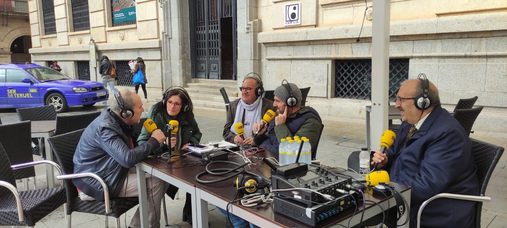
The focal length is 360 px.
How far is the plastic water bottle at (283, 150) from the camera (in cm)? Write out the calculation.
Opposite edges: (282, 138), (282, 165)
Physical size ≈ 21.5 cm
Size in pixels = 165 − 138 = 27 px
Depth = focal length × physical size ÷ size in pixels = 360 × 21.5 ÷ 27 = 286.7 cm
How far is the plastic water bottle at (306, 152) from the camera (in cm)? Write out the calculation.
Opposite edges: (306, 137), (307, 164)
Physical size ≈ 20.5 cm
Size in pixels = √((307 − 306)² + (164 − 137)²) = 27 px
Depth = focal length × physical size ÷ size in pixels = 360 × 20.5 ÷ 27 = 273.3 cm
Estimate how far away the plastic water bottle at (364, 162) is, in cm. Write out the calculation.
Opposite edges: (364, 147), (364, 177)
Physical size ≈ 20.7 cm
Size in pixels = 177 − 147 = 30 px
Depth = focal length × physical size ÷ size in pixels = 360 × 20.7 ÷ 30 = 248.4 cm
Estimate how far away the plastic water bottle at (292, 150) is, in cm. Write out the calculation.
Opposite edges: (291, 139), (291, 163)
Physical size ≈ 18.4 cm
Size in pixels = 163 − 139 = 24 px
Depth = focal length × physical size ÷ size in pixels = 360 × 18.4 ÷ 24 = 276.0 cm
